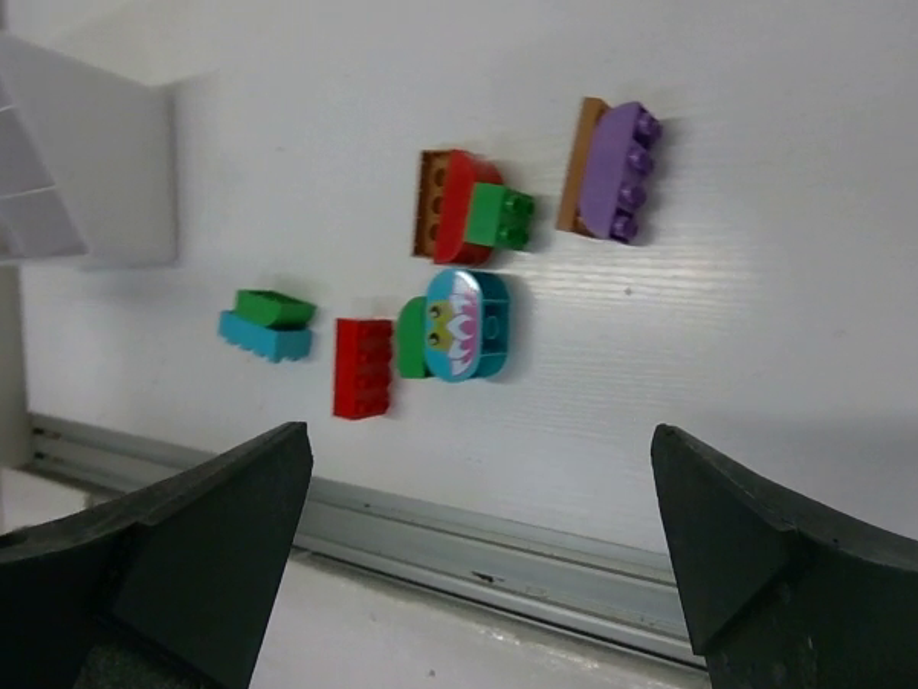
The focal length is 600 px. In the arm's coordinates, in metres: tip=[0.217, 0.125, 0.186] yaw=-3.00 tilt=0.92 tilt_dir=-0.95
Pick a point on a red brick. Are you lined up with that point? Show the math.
Red brick: at (362, 368)
Going straight down, the gripper lands at: (676, 373)
Error right in the image ≈ -0.187 m
Error up in the image ≈ -0.007 m
Image right, in the arm's axes = (cos(yaw), sin(yaw)) = (cos(-3.00), sin(-3.00)) = (-0.990, -0.141)
Image up, in the arm's axes = (-sin(yaw), cos(yaw)) = (0.141, -0.990)
Move = error right × image right + error up × image up = -0.187 × (-0.990, -0.141) + (-0.007) × (0.141, -0.990) = (0.184, 0.033) m
Goal = tip + move = (0.217, 0.125) + (0.184, 0.033) = (0.401, 0.158) m
Distance to move = √(0.184² + 0.033²) = 0.187 m
Lined up (within 0.02 m)? 0.187 ≥ 0.02, so no
